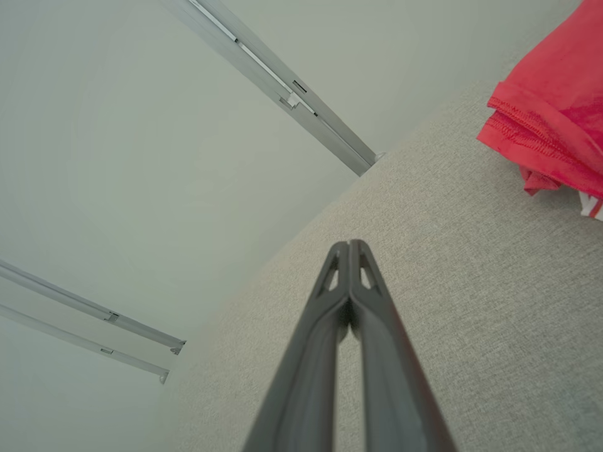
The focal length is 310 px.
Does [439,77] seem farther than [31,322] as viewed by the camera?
No

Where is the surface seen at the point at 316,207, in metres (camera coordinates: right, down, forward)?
(0.044, -0.049, 0.853)

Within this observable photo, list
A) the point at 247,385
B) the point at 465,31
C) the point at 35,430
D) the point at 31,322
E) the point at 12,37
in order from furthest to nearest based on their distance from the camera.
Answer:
the point at 31,322
the point at 35,430
the point at 12,37
the point at 465,31
the point at 247,385

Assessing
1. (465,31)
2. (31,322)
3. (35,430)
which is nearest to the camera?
(465,31)

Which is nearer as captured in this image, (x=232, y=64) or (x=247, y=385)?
(x=247, y=385)

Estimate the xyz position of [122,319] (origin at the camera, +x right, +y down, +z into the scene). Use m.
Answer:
(-0.656, 0.348, 1.215)

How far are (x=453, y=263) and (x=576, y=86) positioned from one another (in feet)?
0.444

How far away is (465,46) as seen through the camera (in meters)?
0.594

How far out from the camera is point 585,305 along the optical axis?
14.3 centimetres

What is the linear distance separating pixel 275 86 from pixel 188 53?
186 mm

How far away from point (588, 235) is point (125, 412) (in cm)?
130.9

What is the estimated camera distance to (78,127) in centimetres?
78.4

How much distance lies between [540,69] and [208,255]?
946 millimetres

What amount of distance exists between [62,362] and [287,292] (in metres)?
1.031

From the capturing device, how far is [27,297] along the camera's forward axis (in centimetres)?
112.8

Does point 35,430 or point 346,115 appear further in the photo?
point 35,430

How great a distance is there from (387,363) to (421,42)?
0.710m

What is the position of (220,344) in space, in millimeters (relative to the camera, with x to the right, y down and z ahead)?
(-125, 187, 502)

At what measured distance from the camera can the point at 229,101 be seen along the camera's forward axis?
2.335 ft

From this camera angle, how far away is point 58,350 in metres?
1.059

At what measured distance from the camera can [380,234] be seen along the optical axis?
1.046 feet

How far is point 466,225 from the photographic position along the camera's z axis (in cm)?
23.3

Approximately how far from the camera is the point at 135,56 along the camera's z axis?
0.677 m
